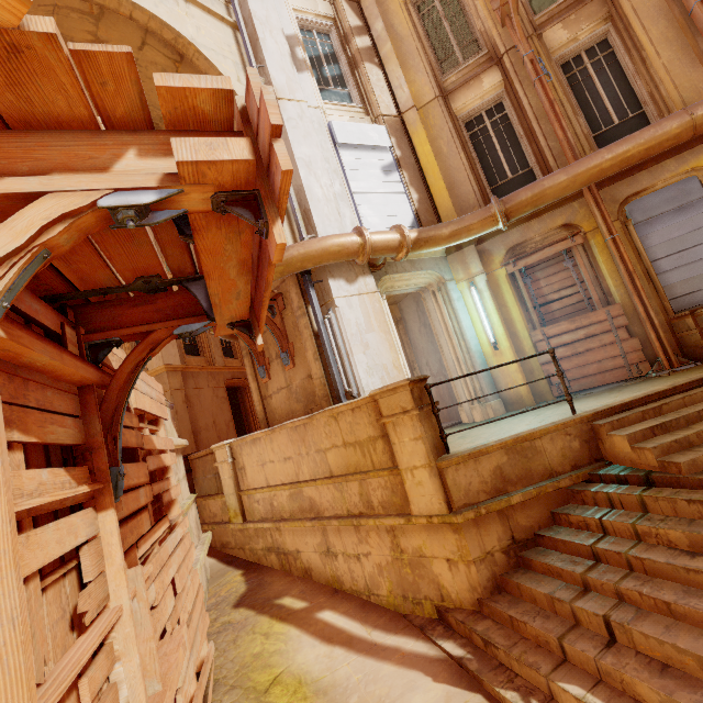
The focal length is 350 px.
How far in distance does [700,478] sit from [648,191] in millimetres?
6136

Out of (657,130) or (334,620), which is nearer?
(334,620)

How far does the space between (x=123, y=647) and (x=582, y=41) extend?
12.3m

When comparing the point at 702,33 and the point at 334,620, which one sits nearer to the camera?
the point at 334,620

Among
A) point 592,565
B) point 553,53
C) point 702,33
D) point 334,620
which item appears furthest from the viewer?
point 553,53

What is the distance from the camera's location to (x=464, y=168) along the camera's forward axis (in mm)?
8586

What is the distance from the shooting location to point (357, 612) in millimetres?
5477

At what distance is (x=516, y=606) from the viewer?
162 inches

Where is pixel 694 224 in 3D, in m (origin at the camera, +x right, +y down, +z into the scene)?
(6.66, -2.46, 6.82)

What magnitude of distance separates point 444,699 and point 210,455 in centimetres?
698

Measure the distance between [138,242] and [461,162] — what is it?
849 cm

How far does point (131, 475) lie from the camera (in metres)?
3.28

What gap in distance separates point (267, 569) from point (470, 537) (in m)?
4.83

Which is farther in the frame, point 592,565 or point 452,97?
point 452,97

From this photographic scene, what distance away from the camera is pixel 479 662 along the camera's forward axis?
393 centimetres

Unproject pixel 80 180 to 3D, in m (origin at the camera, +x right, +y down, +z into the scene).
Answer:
(-1.04, -0.66, 1.35)

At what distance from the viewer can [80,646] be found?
72.5 inches

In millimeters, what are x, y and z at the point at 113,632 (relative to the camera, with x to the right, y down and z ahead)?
(-1526, 1801, 2256)

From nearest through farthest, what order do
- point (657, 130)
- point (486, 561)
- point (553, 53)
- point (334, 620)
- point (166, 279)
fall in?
point (166, 279) → point (486, 561) → point (334, 620) → point (657, 130) → point (553, 53)

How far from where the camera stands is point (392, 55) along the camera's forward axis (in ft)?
30.5

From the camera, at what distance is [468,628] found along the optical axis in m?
4.29

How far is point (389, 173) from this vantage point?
8516 mm

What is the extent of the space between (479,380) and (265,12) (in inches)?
390
